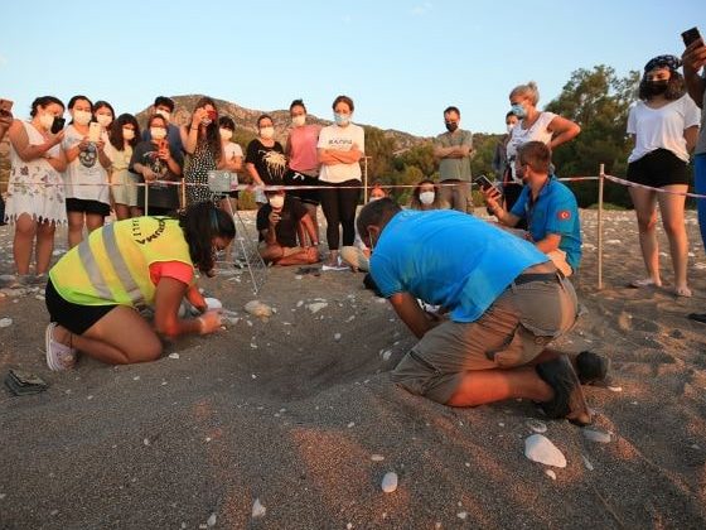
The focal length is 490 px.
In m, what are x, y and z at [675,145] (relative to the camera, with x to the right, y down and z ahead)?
(2.73, -1.01, 4.26)

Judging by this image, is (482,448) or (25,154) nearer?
(482,448)

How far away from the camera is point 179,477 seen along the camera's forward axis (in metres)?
1.80

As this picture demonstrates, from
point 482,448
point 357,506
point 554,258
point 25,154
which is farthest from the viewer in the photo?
point 25,154

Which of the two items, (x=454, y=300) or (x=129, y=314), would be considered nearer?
(x=454, y=300)

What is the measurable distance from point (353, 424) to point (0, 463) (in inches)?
55.6

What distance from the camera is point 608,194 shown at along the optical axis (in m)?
17.7

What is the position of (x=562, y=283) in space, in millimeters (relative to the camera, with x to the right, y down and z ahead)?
(955, 83, 2266)

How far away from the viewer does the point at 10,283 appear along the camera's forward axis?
4.88m

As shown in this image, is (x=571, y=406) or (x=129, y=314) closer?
(x=571, y=406)

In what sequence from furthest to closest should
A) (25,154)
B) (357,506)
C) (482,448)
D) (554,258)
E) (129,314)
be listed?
(25,154) > (554,258) > (129,314) > (482,448) > (357,506)

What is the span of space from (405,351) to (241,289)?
2.37 m

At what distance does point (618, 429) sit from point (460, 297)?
0.87 m

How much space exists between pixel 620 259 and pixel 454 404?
4.93m

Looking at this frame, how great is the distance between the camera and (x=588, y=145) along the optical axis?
18379 mm

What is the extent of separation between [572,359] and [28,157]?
4844 millimetres

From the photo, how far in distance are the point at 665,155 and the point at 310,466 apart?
4.10m

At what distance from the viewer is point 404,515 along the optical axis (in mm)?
1615

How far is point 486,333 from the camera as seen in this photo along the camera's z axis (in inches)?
87.1

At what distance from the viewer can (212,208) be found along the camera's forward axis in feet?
9.88

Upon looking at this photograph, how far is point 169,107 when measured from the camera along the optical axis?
6186mm

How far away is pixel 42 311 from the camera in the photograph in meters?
3.89

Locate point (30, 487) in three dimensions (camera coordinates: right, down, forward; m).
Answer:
(-1.18, 0.82, 1.77)
